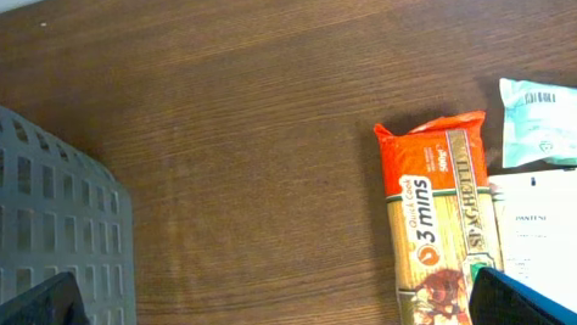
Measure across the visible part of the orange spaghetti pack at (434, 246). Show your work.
Physical size ≈ 8.0 cm
Edges: (395, 251), (497, 238)
Apparent size = √((497 - 395)² + (251 - 238)²) = 103 px
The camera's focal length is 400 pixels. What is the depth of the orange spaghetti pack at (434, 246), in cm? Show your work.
Depth = focal length × physical size / apparent size = 400 × 8.0 / 103 = 31.1 cm
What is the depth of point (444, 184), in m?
0.323
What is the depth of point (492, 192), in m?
0.331
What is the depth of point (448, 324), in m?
0.298
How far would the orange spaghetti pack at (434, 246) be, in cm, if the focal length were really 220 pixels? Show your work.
Depth = focal length × physical size / apparent size = 220 × 8.0 / 103 = 17.1 cm
